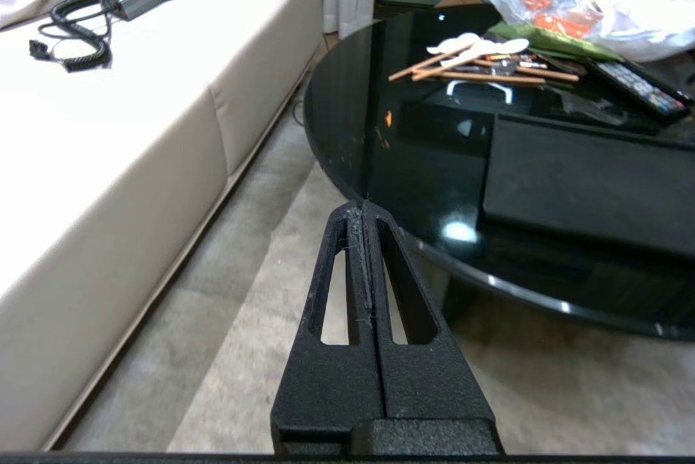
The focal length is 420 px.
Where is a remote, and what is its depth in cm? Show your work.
Pixel: (665, 105)
Opposite edges: (600, 62), (682, 116)
Apparent size = √((682 - 600)² + (116 - 62)²) = 98 px
True size ≈ 17.5 cm
Depth = focal length · true size / apparent size = 420 · 17.5 / 98 = 75.0 cm
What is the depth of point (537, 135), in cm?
65.5
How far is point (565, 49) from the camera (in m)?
0.82
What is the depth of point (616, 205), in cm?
54.3
